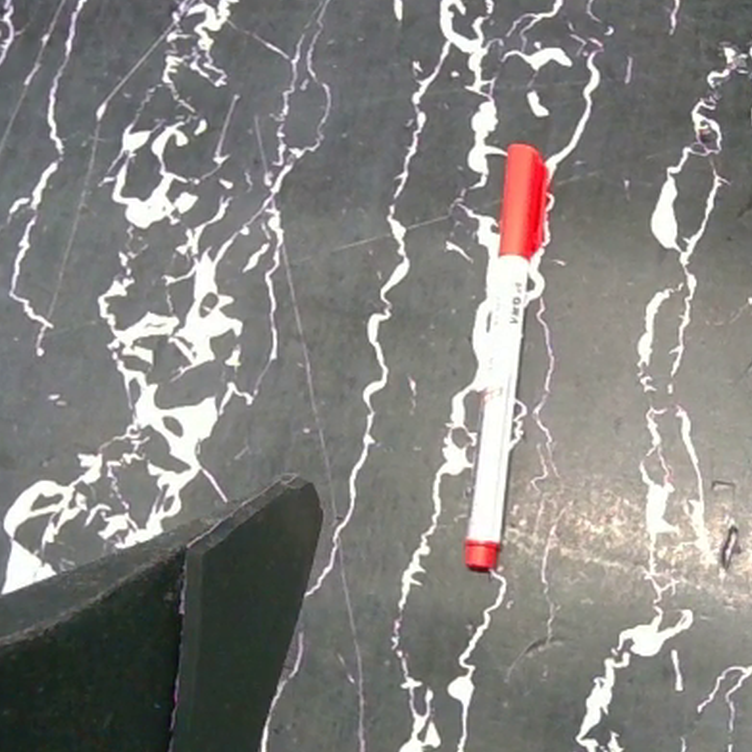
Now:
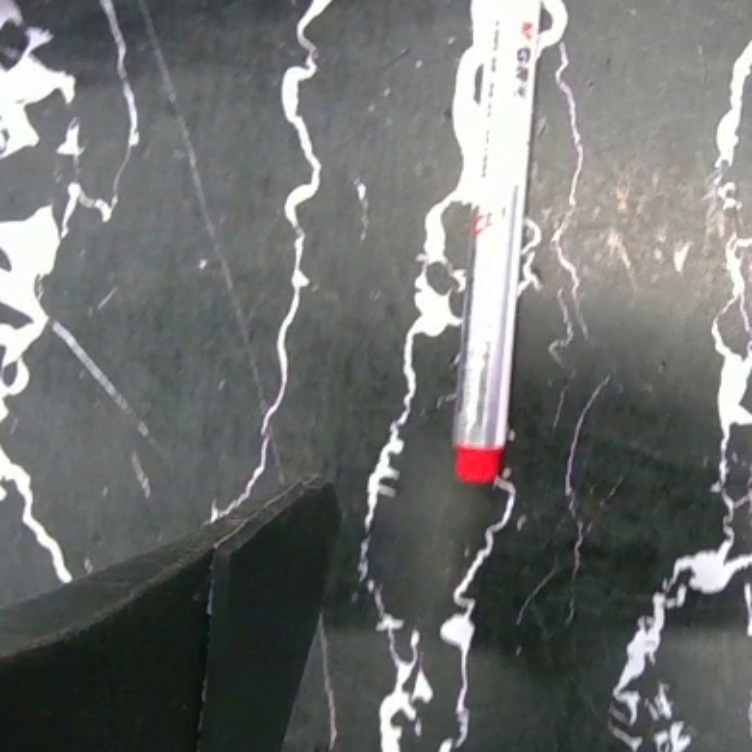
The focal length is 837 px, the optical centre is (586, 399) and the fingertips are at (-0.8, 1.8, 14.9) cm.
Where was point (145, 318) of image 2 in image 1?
[263, 466]
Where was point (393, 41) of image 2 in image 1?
[437, 298]
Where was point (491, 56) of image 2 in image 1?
[496, 303]
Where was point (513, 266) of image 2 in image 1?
[507, 427]
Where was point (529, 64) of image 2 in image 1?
[520, 309]
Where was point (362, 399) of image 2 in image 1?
[403, 517]
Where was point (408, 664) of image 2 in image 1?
[423, 716]
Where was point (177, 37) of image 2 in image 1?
[308, 298]
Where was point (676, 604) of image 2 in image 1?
[622, 666]
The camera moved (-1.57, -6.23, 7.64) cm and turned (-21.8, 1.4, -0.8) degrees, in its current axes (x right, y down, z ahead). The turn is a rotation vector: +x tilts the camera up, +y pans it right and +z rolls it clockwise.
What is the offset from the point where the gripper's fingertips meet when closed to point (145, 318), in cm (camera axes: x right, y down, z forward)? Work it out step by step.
Match in image 1: (263, 466)
Lens distortion: small
Without the rotation = (263, 466) rotated by (21.8, -1.4, 0.8) degrees = (225, 133)
Parallax in y = 133 - 318 = -185 px
Pixels from centre = 133 - 399 = -266 px
Depth = (focal length * move down - pixels from centre * move ahead) / parallax = (837 * (-6.23) - (-266) * 7.64) / (-185) = (-5214.51 - (-2032.24)) / (-185) = -3182.27 / (-185) = 17.2 cm
Right of the camera = (x - centre x) * depth / focal length = (145 - 586) * 17.2 / 837 = -9.1 cm
Down from the camera = (y - centre y) * depth / focal length = (318 - 399) * 17.2 / 837 = -1.7 cm
From the fingertips = (right, down, depth) - fingertips = (-9.1, -1.7, 17.2) - (-0.8, 1.8, 14.9) = (-8.3, -3.5, 2.3) cm
Between the fingers? no
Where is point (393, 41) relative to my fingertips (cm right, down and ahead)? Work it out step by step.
Match in image 1: (437, 298)
Lens distortion: small
Without the rotation = (437, 298) rotated by (21.8, -1.4, 0.8) degrees = (398, -63)
Parallax in y = -63 - 41 = -104 px
Pixels from centre = -63 - 399 = -462 px
Depth = (focal length * move down - pixels from centre * move ahead) / parallax = (837 * (-6.23) - (-462) * 7.64) / (-104) = (-5214.51 - (-3529.68)) / (-104) = -1684.83 / (-104) = 16.2 cm
Right of the camera = (x - centre x) * depth / focal length = (393 - 586) * 16.2 / 837 = -3.7 cm
Down from the camera = (y - centre y) * depth / focal length = (41 - 399) * 16.2 / 837 = -6.9 cm
From the fingertips = (right, down, depth) - fingertips = (-3.7, -6.9, 16.2) - (-0.8, 1.8, 14.9) = (-2.9, -8.7, 1.3) cm
Between the fingers? no
